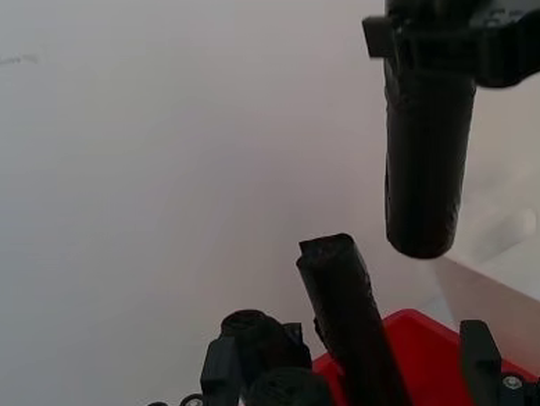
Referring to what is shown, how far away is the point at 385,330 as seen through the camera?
40.1 centimetres

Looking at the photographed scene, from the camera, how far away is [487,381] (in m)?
0.156

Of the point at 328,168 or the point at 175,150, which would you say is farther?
the point at 328,168

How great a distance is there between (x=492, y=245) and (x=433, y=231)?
0.811ft

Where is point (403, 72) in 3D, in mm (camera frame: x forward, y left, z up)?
(223, -56, 55)

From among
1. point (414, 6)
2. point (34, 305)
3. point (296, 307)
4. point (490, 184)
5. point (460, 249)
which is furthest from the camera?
point (490, 184)

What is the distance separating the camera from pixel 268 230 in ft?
1.607

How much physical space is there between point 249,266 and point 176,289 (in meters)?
0.064

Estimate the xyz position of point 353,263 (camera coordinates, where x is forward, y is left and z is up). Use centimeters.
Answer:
(37.7, -5.8, -4.1)

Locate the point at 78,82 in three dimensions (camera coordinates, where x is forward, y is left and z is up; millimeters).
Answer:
(414, 140, 89)

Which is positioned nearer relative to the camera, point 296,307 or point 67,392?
point 67,392

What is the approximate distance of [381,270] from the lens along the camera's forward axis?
1.779 ft

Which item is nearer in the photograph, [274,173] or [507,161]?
[274,173]

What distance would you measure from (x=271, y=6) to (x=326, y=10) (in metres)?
0.052

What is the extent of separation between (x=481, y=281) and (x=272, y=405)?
196mm

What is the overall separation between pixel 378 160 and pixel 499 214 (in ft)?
0.404

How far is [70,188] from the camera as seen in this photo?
0.426 metres

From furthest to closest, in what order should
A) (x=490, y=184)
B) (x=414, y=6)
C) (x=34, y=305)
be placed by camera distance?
(x=490, y=184)
(x=34, y=305)
(x=414, y=6)

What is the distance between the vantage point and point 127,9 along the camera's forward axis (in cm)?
41.5

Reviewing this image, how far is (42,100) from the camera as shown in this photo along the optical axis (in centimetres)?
40.8

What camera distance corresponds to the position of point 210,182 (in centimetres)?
46.3

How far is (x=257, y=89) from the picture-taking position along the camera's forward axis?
46.2cm

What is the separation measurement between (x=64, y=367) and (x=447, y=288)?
0.307m
